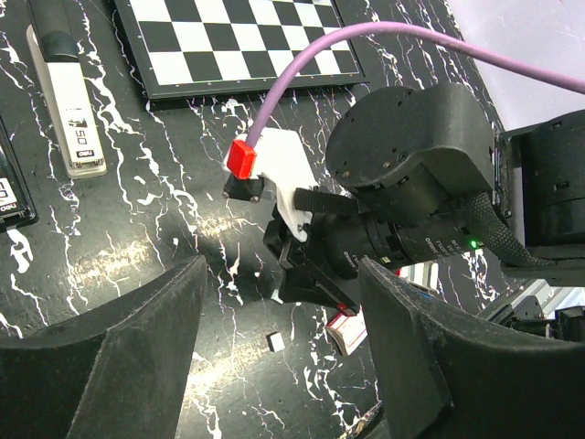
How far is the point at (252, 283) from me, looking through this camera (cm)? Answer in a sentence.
It's about 37.4cm away.
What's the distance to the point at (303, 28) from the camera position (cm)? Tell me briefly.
47.2cm.
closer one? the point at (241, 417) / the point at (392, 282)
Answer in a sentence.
Pretty sure it's the point at (392, 282).
